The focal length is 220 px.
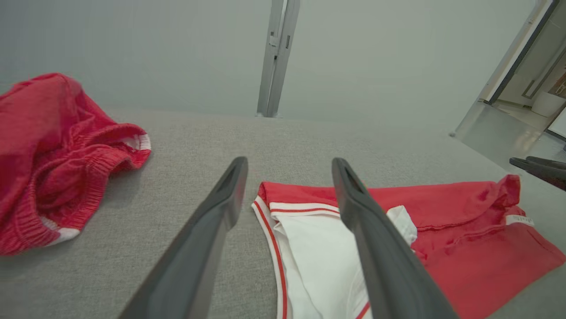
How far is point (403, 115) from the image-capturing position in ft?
3.081

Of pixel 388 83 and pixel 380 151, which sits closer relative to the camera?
pixel 380 151

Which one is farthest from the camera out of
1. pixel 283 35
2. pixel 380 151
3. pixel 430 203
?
pixel 283 35

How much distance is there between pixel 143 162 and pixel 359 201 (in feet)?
0.851

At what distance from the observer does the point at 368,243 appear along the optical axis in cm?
6.7

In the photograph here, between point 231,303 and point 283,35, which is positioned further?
point 283,35

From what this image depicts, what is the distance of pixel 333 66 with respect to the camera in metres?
0.731

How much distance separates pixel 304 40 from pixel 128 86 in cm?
53.3

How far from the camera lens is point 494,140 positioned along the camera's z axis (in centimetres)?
202.3

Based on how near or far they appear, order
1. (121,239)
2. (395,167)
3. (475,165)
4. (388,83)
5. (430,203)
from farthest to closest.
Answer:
(388,83) > (475,165) > (395,167) > (430,203) > (121,239)

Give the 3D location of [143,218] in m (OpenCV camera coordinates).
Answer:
(-0.134, 0.063, 0.204)

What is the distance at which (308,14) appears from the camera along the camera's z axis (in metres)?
0.624

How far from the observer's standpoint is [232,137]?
35.3cm

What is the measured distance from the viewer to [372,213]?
7.4cm

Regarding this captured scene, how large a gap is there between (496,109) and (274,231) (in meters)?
4.407

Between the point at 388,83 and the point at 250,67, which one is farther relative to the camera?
the point at 388,83

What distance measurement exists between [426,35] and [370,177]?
2.366 ft

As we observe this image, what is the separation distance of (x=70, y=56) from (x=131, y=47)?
0.510ft

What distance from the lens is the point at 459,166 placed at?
441 millimetres

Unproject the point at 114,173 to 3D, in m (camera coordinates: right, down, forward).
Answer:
(-0.189, 0.023, 0.239)

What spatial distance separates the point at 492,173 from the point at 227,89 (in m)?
0.721

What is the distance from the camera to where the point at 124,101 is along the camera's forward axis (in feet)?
2.062

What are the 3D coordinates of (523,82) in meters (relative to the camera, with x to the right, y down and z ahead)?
(3.664, -1.075, 3.097)
